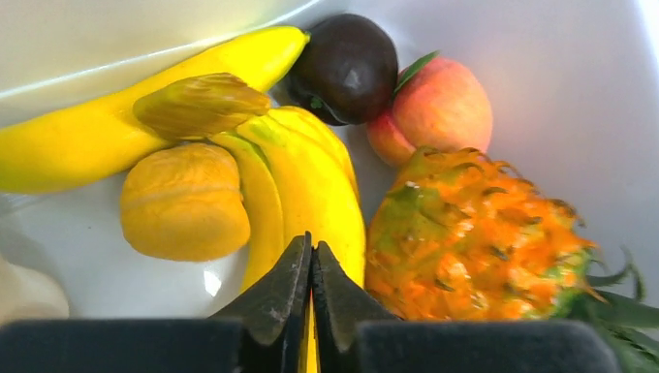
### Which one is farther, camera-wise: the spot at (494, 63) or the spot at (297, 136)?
the spot at (494, 63)

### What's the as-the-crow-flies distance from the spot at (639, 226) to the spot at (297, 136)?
17 cm

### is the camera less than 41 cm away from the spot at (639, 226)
yep

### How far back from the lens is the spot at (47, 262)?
20 cm

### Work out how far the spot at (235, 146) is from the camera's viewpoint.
20 cm

